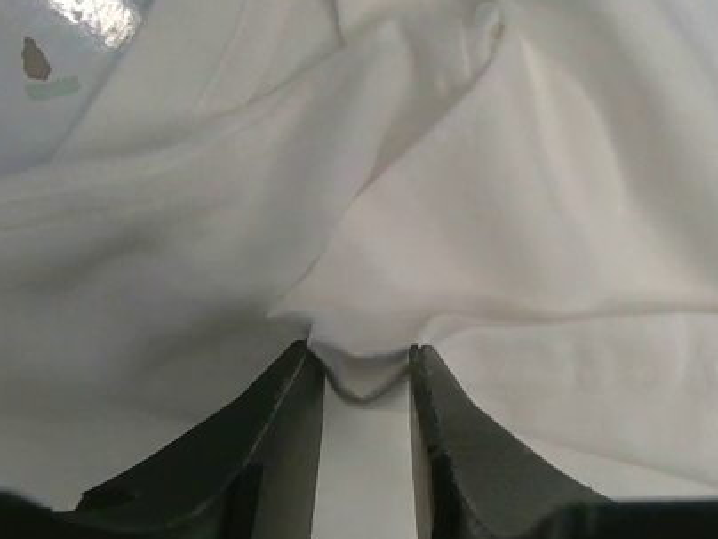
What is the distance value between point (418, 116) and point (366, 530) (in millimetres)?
111

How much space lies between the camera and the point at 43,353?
0.488ft

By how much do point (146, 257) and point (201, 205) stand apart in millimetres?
16

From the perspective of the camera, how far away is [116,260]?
14.9 centimetres

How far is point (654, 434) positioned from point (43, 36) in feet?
0.610

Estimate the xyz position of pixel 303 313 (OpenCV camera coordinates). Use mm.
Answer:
(-13, 10, 164)

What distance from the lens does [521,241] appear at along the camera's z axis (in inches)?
6.78

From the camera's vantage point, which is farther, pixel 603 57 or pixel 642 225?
pixel 642 225

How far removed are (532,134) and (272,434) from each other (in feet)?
0.340

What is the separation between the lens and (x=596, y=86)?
165 mm

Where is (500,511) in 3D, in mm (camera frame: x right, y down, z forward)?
(14, 23, 67)

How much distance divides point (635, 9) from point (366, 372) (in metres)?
0.106

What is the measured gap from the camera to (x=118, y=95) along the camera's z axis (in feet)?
0.498

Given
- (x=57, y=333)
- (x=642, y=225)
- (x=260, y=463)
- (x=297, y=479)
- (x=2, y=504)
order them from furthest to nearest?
(x=642, y=225) → (x=57, y=333) → (x=297, y=479) → (x=260, y=463) → (x=2, y=504)

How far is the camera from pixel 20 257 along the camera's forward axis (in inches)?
5.61

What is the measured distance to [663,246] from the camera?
18.3 cm

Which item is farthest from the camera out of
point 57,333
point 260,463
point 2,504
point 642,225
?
point 642,225

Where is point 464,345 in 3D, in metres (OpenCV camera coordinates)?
(0.027, 0.019, 0.175)

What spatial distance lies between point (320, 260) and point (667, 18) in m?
0.099

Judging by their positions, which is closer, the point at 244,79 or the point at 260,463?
the point at 260,463

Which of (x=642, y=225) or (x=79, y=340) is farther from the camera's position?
(x=642, y=225)

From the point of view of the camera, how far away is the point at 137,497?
0.073m

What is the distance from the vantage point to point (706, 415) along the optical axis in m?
0.195
